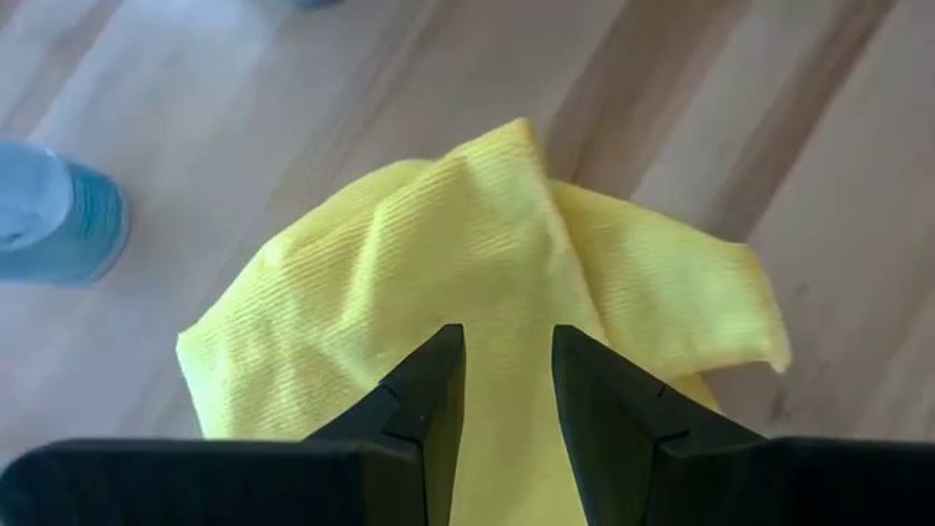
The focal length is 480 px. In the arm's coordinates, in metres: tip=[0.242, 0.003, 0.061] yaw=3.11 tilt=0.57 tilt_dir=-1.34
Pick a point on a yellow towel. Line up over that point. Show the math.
Yellow towel: pixel (465, 241)
Where the gripper would land: (526, 355)
Error right in the picture ≈ -0.018 m
Error up in the picture ≈ 0.035 m
Picture right, in the arm's axes = (cos(yaw), sin(yaw)) = (cos(3.11), sin(3.11)) = (-1.000, 0.032)
Picture up, in the arm's axes = (-sin(yaw), cos(yaw)) = (-0.032, -1.000)
Move = error right * picture right + error up * picture up = -0.018 * (-1.000, 0.032) + 0.035 * (-0.032, -1.000) = (0.017, -0.036) m
Target = tip + move = (0.242, 0.003) + (0.017, -0.036) = (0.259, -0.033) m
Distance to move = sqrt(0.017^2 + (-0.036)^2) = 0.040 m
Already lined up (within 0.02 m)? 0.040 >= 0.02, so no
